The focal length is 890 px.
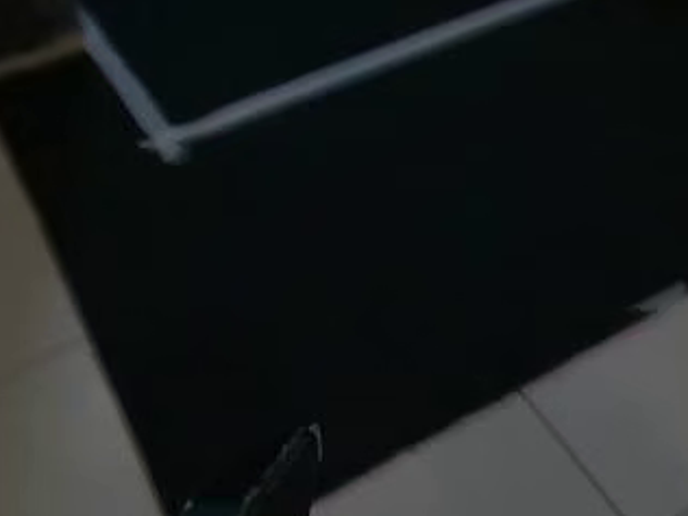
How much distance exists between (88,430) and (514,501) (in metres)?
0.462

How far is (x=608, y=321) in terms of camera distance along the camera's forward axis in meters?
0.971

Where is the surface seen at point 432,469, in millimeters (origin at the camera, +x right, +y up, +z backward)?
(89, -215, -888)

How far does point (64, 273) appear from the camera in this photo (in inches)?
45.40

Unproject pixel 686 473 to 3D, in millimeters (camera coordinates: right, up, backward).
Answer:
(341, -215, -838)

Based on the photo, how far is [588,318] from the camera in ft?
3.202

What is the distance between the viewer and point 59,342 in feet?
3.528

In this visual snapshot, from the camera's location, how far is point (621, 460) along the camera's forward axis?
0.859m

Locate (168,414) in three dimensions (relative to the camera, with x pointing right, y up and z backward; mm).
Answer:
(-186, -170, -980)

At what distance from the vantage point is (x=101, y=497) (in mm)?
929

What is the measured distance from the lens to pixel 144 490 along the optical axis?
924mm

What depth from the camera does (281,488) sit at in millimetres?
96

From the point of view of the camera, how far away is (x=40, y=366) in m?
1.055
